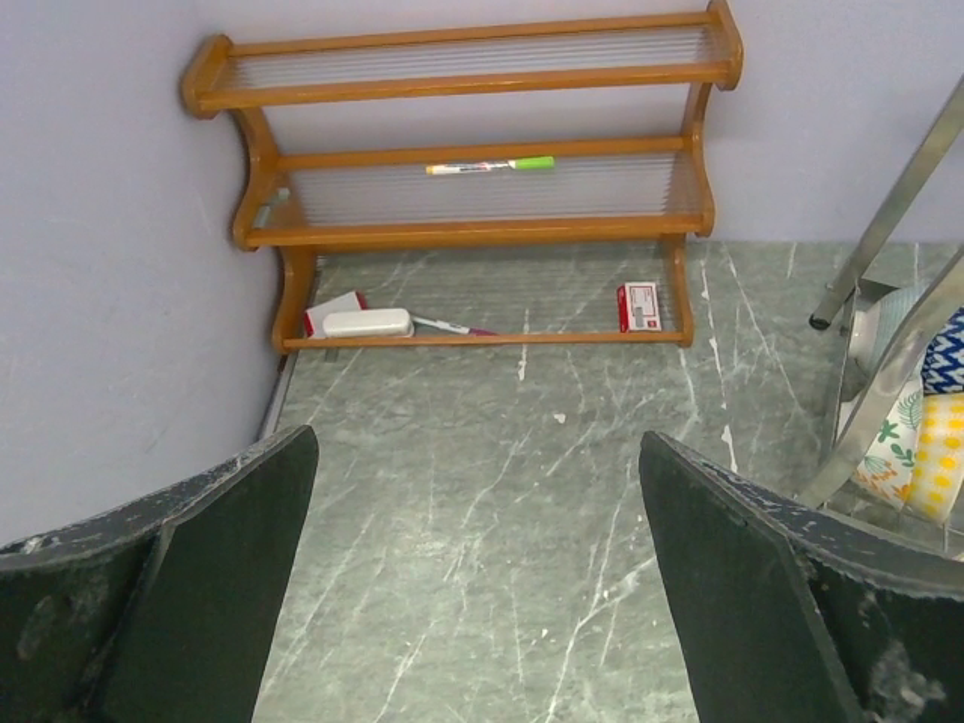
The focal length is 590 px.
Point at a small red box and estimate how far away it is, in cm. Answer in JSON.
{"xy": [639, 308], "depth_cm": 69.7}
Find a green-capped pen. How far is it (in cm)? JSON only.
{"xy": [490, 166], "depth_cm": 65.8}
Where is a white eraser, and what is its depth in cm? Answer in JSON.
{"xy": [362, 323], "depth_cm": 70.3}
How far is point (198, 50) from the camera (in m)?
0.564
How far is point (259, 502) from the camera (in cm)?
11.0
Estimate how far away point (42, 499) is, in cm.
39.9
